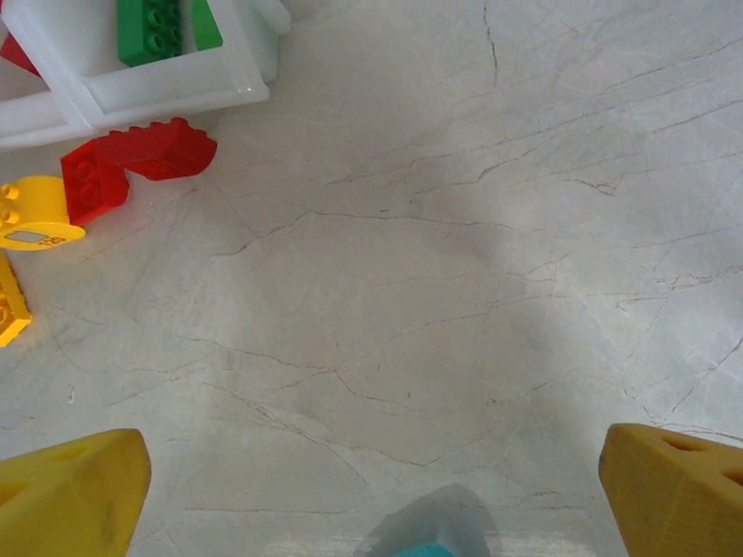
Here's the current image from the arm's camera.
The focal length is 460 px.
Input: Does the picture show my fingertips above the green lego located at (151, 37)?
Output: no
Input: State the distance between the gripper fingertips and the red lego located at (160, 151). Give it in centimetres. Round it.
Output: 22 centimetres
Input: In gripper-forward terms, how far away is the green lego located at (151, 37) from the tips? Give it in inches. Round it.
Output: 9 inches
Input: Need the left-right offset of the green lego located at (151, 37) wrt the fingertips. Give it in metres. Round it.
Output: 0.13 metres to the left
